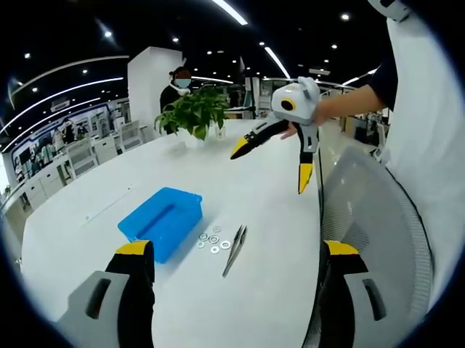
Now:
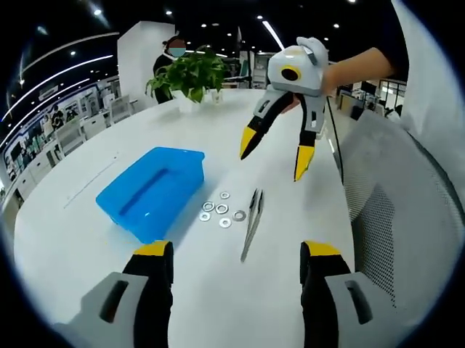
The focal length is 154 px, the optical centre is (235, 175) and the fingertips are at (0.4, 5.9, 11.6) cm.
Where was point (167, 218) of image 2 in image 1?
[173, 243]
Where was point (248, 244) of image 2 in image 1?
[228, 267]
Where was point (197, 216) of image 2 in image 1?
[195, 244]
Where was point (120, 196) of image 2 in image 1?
[137, 224]
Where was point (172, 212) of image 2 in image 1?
[177, 240]
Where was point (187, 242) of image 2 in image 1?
[186, 262]
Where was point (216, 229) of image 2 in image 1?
[208, 254]
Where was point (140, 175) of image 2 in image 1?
[153, 209]
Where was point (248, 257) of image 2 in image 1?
[228, 276]
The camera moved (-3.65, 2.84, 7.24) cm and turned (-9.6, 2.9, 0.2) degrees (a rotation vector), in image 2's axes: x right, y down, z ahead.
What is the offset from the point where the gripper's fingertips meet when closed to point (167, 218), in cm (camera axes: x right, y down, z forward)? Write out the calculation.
Same point in image 1: (173, 243)
Lens distortion: too large to triangulate
Depth ≈ 18.4 cm
Right of the camera ≈ -9.0 cm
Down from the camera ≈ 5.8 cm
Offset = (right, down, depth) - fingertips = (-9.0, 5.8, 18.4) - (0.4, 5.9, 11.6) = (-9.4, -0.1, 6.8) cm
Between the fingers? no
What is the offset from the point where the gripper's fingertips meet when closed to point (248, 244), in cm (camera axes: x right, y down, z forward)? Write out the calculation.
Same point in image 1: (228, 267)
Lens distortion: large, but it has little effect on this depth
With the camera's turn undone = (228, 267) rotated by (9.6, -2.9, -0.2) degrees = (221, 235)
Disparity in x = 221 - 248 = -27 px
Pixels from centre = 221 - 235 = -14 px
Depth = (focal length · move right - pixels from centre · move ahead) / disparity = (154 · (-3.65) - (-14) · 7.24) / (-27) = (-562.1 - (-101.36)) / (-27) = -460.74 / (-27) = 17.1 cm
Right of the camera ≈ 1.5 cm
Down from the camera ≈ 8.3 cm
Offset = (right, down, depth) - fingertips = (1.5, 8.3, 17.1) - (0.4, 5.9, 11.6) = (1.1, 2.4, 5.5) cm
Between the fingers? no
